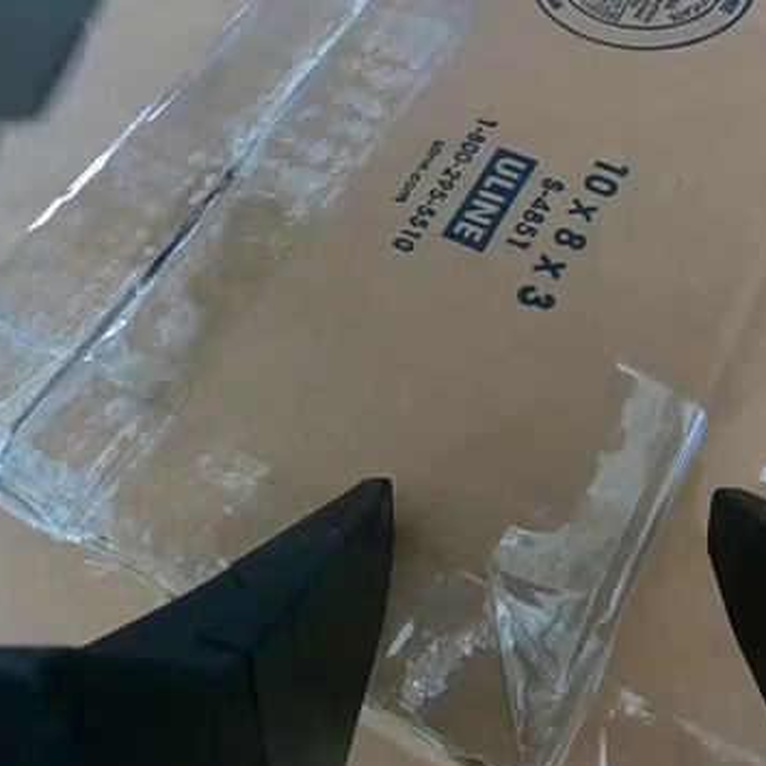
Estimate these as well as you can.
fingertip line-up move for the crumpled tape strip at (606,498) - right by 0.01 metres, up by 0.00 metres
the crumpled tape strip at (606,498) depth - 0.11 metres
